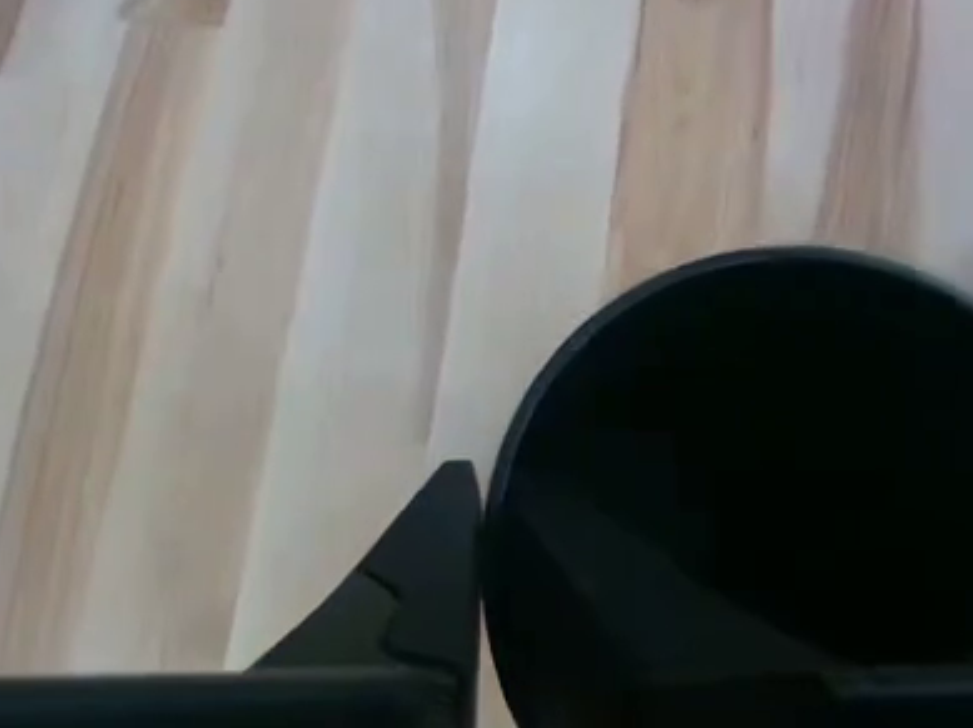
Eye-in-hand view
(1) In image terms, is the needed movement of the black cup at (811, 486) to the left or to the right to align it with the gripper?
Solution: left
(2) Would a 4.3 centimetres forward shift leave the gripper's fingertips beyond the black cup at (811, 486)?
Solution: yes
